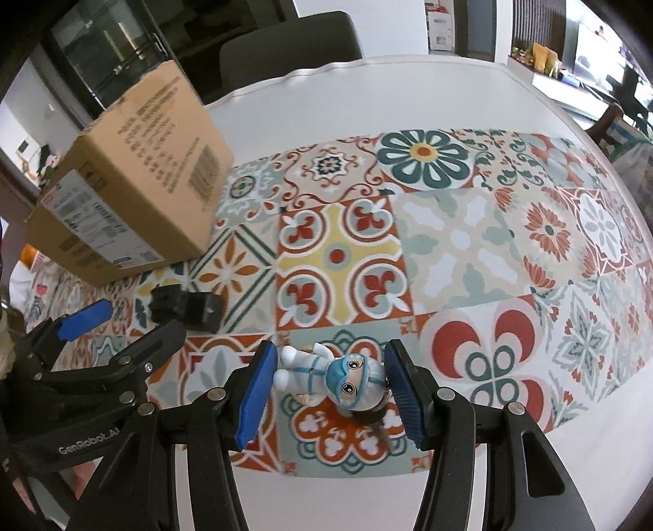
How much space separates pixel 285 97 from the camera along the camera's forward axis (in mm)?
318

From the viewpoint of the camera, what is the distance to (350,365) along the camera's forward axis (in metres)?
0.100

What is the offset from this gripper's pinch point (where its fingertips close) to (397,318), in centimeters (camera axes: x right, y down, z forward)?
(4.2, -1.3, 2.5)

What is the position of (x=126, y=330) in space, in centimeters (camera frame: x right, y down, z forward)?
(-22.0, 5.3, 20.2)

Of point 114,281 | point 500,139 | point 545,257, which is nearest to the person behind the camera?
point 545,257

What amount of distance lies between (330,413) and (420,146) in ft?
0.790

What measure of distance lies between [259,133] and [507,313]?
0.335 metres

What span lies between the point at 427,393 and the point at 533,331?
12.0 cm

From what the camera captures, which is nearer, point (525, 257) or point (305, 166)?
point (525, 257)

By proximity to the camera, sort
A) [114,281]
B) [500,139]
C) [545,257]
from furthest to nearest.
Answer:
[114,281]
[500,139]
[545,257]

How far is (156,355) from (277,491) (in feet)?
0.385

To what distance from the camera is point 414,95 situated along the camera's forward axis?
25.6 centimetres

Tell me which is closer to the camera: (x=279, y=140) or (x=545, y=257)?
(x=545, y=257)

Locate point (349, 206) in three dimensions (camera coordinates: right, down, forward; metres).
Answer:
(0.016, -0.060, 0.196)

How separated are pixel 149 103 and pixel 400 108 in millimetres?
271

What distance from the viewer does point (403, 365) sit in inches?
3.48

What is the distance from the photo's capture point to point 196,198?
0.623ft

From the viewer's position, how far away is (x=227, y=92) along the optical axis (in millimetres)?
506

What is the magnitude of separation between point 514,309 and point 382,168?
0.522 feet

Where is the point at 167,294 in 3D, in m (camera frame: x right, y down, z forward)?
(-0.108, 0.009, 0.142)

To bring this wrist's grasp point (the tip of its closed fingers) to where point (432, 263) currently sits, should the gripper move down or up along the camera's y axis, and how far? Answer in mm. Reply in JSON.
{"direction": "up", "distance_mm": 49}

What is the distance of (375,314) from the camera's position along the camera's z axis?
158 millimetres

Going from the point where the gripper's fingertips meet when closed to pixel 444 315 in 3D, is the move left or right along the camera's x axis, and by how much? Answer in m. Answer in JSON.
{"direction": "right", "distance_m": 0.071}

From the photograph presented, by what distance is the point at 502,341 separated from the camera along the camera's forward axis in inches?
5.18

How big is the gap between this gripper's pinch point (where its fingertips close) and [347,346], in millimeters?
27

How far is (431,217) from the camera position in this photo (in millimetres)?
177
